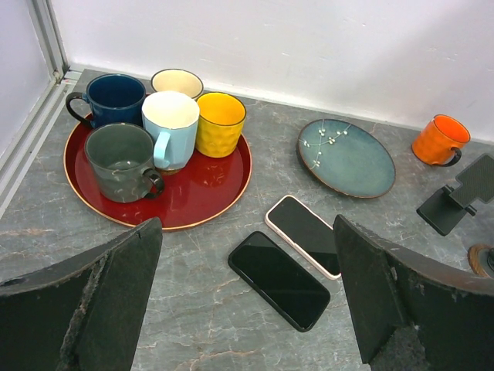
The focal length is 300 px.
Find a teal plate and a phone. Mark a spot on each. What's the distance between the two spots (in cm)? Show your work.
Teal plate: pixel (342, 154), depth ≈ 63.6 cm
Phone: pixel (279, 278), depth ≈ 43.6 cm
Difference across the image ≈ 25.0 cm
Depth difference = 63.6 - 43.6 = 20.0 cm
Total distance = √(difference across the image² + depth difference²) = √(25.0² + 20.0²) = 32.0 cm
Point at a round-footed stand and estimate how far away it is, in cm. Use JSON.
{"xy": [481, 254], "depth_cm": 55.8}
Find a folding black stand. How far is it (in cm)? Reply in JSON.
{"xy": [479, 185], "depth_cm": 53.3}
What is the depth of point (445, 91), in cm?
73.4
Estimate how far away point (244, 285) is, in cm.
43.0
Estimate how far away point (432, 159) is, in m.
0.684
